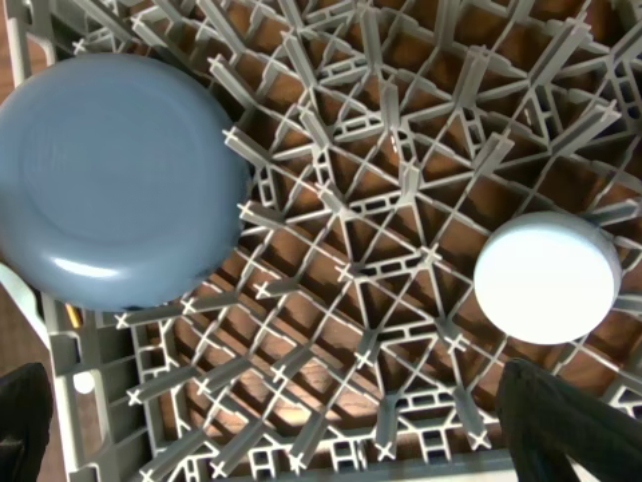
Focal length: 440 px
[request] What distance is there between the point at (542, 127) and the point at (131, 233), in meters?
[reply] Approximately 0.295 m
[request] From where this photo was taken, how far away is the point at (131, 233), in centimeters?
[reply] Approximately 27.7 cm
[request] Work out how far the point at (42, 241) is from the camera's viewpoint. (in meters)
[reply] Approximately 0.264 m
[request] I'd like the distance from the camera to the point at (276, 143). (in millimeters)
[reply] Approximately 363 mm
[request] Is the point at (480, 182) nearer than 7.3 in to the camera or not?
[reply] No
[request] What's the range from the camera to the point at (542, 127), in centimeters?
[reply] Approximately 32.2 cm
